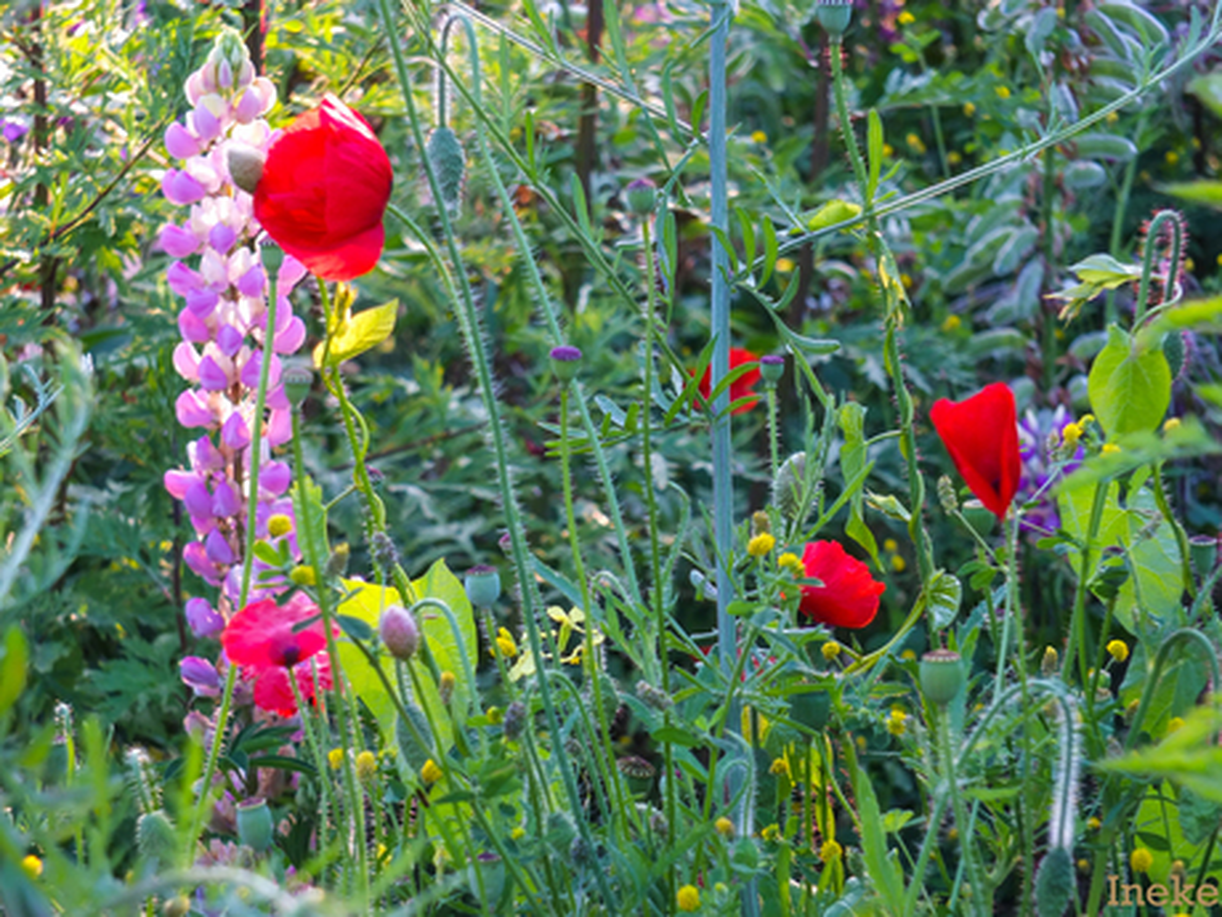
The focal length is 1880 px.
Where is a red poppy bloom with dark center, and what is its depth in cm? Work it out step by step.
Location: (328, 192)
Edges: (322, 102), (330, 277)
Span in pixels = √((330 - 322)² + (277 - 102)²) = 175 px
Physical span ≈ 6.1 cm
Distance from the camera = focal length · physical span / span in pixels = 1880 · 6.1 / 175 = 65.5 cm
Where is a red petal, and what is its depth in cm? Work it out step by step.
Location: (984, 442)
Edges: (970, 400), (1002, 516)
Span in pixels = √((1002 - 970)² + (516 - 400)²) = 120 px
Physical span ≈ 4.5 cm
Distance from the camera = focal length · physical span / span in pixels = 1880 · 4.5 / 120 = 70.5 cm
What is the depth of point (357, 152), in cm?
64.6
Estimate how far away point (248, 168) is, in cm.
64.0
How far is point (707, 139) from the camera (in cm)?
70.3
